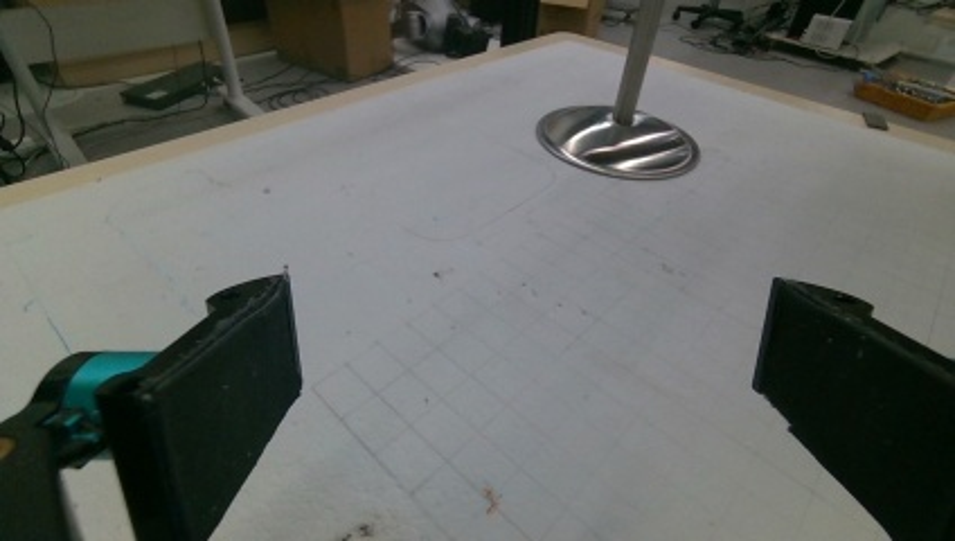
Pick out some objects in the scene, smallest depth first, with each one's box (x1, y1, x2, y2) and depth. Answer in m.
- silver metal stand: [536, 0, 698, 180], 0.444 m
- cardboard box: [266, 0, 392, 81], 2.153 m
- cardboard box: [854, 81, 955, 122], 2.499 m

